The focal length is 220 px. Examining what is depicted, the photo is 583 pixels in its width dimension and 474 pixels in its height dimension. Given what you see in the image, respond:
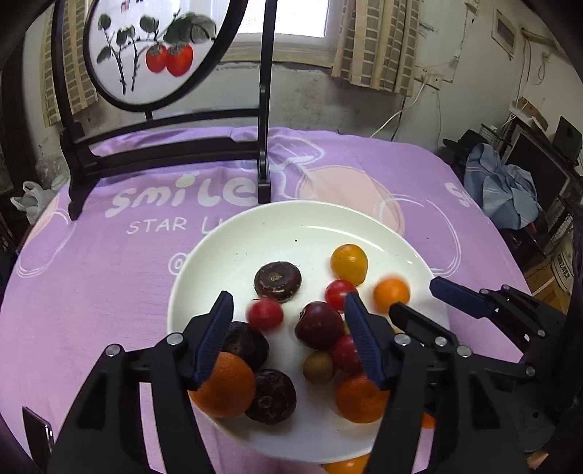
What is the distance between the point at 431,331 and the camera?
3.98 inches

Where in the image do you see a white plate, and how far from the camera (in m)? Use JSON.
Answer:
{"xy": [233, 252], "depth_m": 0.223}

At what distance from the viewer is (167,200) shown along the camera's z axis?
276 mm

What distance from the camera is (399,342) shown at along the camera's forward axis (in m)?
0.073

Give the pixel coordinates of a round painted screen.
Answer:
(153,47)

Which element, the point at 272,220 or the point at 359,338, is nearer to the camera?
the point at 359,338

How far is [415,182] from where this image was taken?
34.9 centimetres

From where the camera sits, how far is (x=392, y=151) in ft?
1.362

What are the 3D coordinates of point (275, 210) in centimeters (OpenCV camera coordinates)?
(-1.4, -3.2, 24.7)

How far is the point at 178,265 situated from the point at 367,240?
0.212 m

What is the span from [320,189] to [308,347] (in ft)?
0.708

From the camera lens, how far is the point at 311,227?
0.255 m

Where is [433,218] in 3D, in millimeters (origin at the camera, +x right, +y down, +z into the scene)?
(225, -33, 295)

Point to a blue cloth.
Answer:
(503,186)

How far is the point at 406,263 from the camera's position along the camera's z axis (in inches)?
8.78

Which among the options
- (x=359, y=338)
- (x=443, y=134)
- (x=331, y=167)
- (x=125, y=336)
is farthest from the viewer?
(x=443, y=134)

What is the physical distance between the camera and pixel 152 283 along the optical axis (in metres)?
0.200

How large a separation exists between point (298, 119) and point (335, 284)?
2.892 feet

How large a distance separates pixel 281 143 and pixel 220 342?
385mm

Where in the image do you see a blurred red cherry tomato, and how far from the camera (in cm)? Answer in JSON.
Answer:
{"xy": [265, 314], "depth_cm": 16.9}

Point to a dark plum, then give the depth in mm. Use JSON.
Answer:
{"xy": [319, 325], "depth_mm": 156}

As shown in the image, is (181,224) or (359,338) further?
(181,224)
